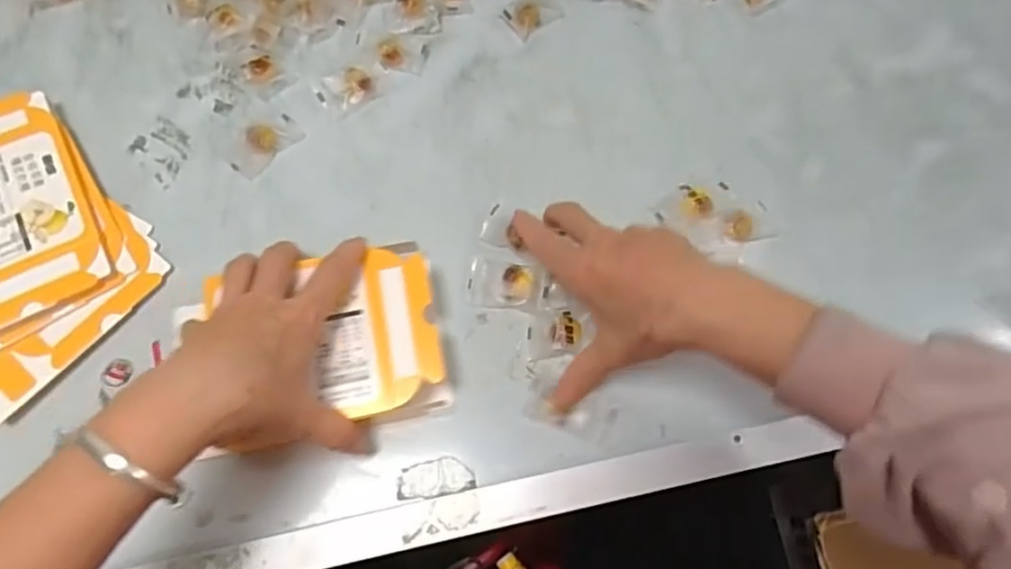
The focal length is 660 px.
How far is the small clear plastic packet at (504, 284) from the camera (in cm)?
43.8
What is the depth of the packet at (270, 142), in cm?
47.8
